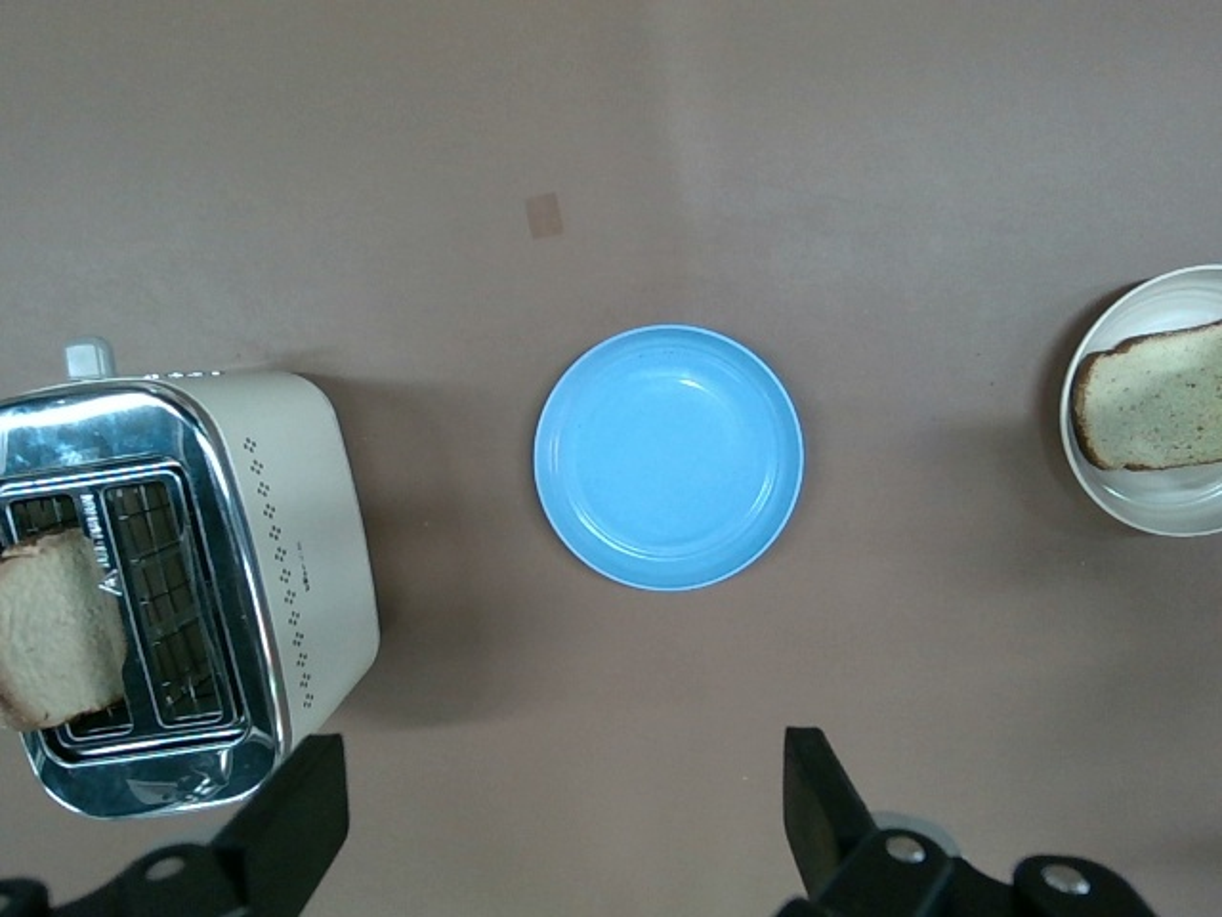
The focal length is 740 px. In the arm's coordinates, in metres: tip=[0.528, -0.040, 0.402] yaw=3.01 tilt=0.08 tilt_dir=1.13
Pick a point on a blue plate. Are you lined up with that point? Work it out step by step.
Blue plate: pixel (669, 440)
Spot straight below the gripper: (616, 461)
Offset right in the picture ≈ 0.039 m
Offset up in the picture ≈ 0.015 m
Picture right, in the arm's axes = (cos(yaw), sin(yaw)) = (cos(3.01), sin(3.01)) = (-0.991, 0.131)
Picture up, in the arm's axes = (-sin(yaw), cos(yaw)) = (-0.131, -0.991)
Move = offset right × picture right + offset up × picture up = 0.039 × (-0.991, 0.131) + 0.015 × (-0.131, -0.991) = (-0.041, -0.010) m
New position = tip + move = (0.528, -0.040) + (-0.041, -0.010) = (0.487, -0.050) m
Distance to move = √((-0.041)² + (-0.010)²) = 0.042 m
Lined up (within 0.02 m)? 0.042 ≥ 0.02, so no
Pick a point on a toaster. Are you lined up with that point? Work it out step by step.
Toaster: pixel (205, 482)
Spot straight below the gripper: (616, 461)
Offset right in the picture ≈ -0.214 m
Offset up in the picture ≈ 0.019 m, after correcting for the viewing angle (in raw pixels, the point is below the landing spot)
Picture right, in the arm's axes = (cos(yaw), sin(yaw)) = (cos(3.01), sin(3.01)) = (-0.991, 0.131)
Picture up, in the arm's axes = (-sin(yaw), cos(yaw)) = (-0.131, -0.991)
Move = offset right × picture right + offset up × picture up = -0.214 × (-0.991, 0.131) + 0.019 × (-0.131, -0.991) = (0.210, -0.047) m
New position = tip + move = (0.528, -0.040) + (0.210, -0.047) = (0.738, -0.087) m
Distance to move = √(0.210² + (-0.047)²) = 0.215 m
Lined up (within 0.02 m)? 0.215 ≥ 0.02, so no
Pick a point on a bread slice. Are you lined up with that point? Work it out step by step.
Bread slice: pixel (62, 625)
Spot straight below the gripper: (616, 461)
Offset right in the picture ≈ -0.293 m
Offset up in the picture ≈ -0.055 m
Picture right, in the arm's axes = (cos(yaw), sin(yaw)) = (cos(3.01), sin(3.01)) = (-0.991, 0.131)
Picture up, in the arm's axes = (-sin(yaw), cos(yaw)) = (-0.131, -0.991)
Move = offset right × picture right + offset up × picture up = -0.293 × (-0.991, 0.131) + (-0.055) × (-0.131, -0.991) = (0.298, 0.016) m
New position = tip + move = (0.528, -0.040) + (0.298, 0.016) = (0.826, -0.024) m
Distance to move = √(0.298² + 0.016²) = 0.298 m
Lined up (within 0.02 m)? 0.298 ≥ 0.02, so no
